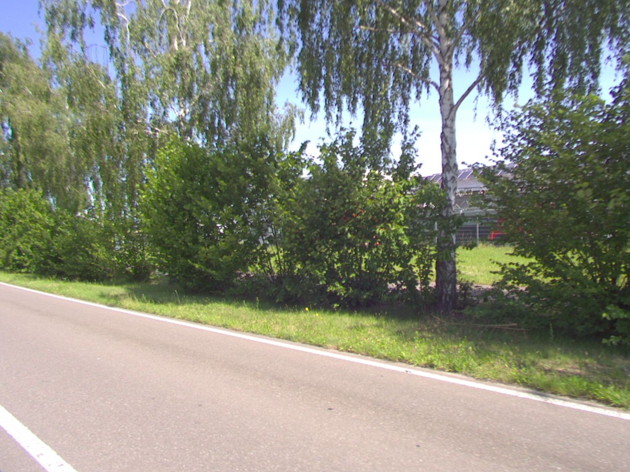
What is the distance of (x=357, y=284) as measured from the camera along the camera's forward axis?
32.5 ft

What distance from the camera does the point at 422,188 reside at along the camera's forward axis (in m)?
8.67

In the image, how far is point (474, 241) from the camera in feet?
27.2

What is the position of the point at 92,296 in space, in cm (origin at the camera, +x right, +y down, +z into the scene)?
(-603, 160, 1322)

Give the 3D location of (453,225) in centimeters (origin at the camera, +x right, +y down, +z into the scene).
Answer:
(271, -20, 889)

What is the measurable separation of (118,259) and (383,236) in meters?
11.6

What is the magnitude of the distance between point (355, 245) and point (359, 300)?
107 centimetres

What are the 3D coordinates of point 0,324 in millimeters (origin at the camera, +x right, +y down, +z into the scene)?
(-5953, 1636, 9370)

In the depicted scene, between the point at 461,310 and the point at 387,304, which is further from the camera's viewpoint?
the point at 387,304

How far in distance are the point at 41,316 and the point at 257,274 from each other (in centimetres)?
476

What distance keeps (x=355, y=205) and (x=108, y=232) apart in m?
11.6

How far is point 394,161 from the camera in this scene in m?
9.45

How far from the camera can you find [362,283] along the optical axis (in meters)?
9.65

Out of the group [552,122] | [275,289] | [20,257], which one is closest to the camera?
[552,122]

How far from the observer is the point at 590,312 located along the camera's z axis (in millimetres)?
5857

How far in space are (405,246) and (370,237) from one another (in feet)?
2.43

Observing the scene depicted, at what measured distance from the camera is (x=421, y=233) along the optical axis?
29.8 ft

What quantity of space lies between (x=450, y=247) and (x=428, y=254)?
0.55 m

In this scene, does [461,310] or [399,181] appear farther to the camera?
[399,181]

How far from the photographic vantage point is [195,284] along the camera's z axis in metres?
12.8

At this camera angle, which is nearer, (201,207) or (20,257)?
(201,207)

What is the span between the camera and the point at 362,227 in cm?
932

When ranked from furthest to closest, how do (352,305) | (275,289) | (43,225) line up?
(43,225) > (275,289) > (352,305)
